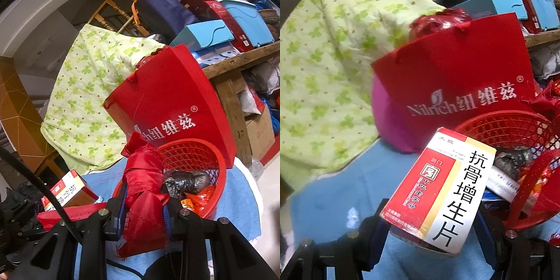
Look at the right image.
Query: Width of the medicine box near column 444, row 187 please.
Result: 46mm
